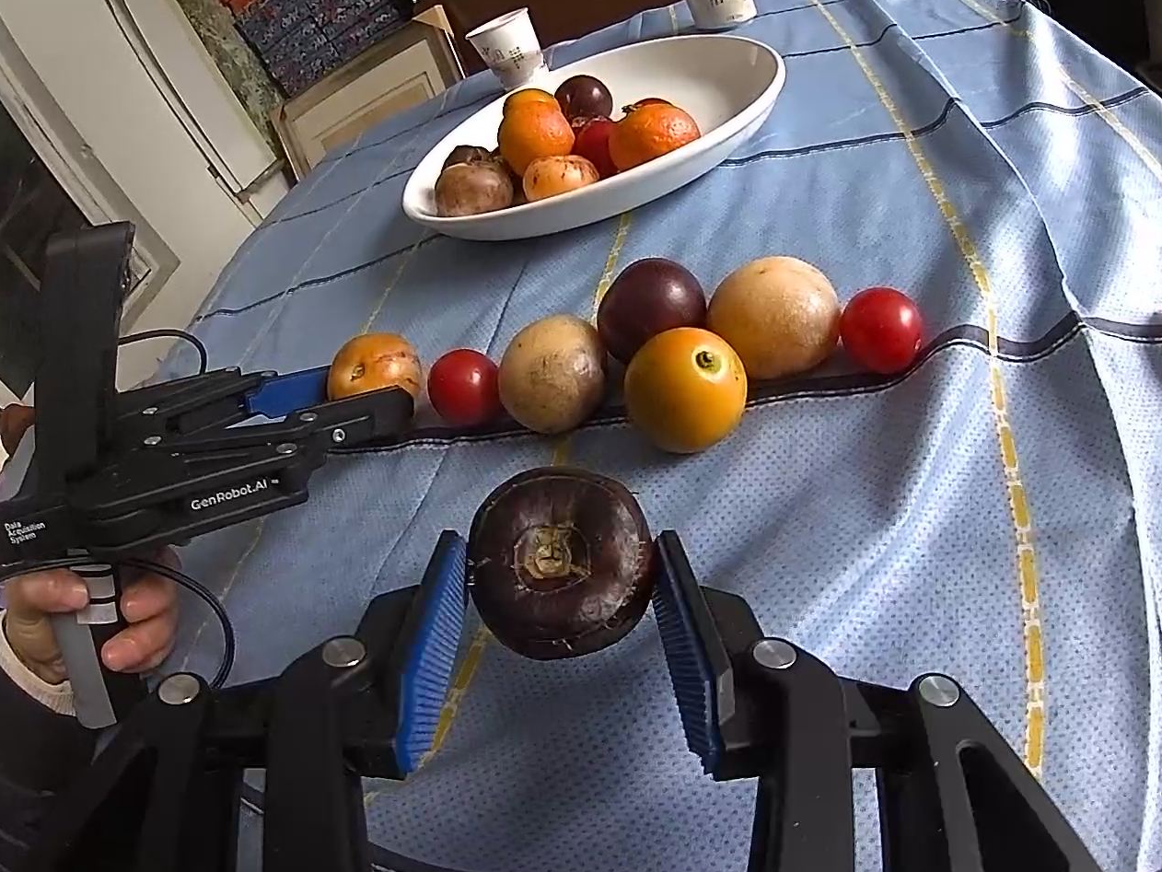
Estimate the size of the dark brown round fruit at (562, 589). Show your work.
Actual size ≈ 4.1 cm
Edge pixels: (551, 467), (569, 656)
Size in pixels = √((569 − 551)² + (656 − 467)²) = 190 px
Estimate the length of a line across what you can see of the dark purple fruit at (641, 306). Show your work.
Actual size ≈ 3.8 cm
Edge pixels: (598, 327), (697, 281)
Size in pixels = √((697 − 598)² + (327 − 281)²) = 109 px
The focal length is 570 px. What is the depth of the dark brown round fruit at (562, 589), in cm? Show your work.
Distance from the camera = focal length × actual size / size in pixels = 570 × 4.1 / 190 = 12.3 cm
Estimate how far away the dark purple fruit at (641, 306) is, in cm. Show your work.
Distance from the camera = focal length × actual size / size in pixels = 570 × 3.8 / 109 = 19.9 cm
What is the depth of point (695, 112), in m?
0.332
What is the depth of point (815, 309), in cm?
16.1
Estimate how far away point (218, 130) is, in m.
1.320
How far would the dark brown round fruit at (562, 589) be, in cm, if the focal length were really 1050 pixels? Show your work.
Distance from the camera = focal length × actual size / size in pixels = 1050 × 4.1 / 190 = 22.7 cm
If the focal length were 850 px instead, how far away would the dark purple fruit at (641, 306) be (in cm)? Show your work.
Distance from the camera = focal length × actual size / size in pixels = 850 × 3.8 / 109 = 29.6 cm
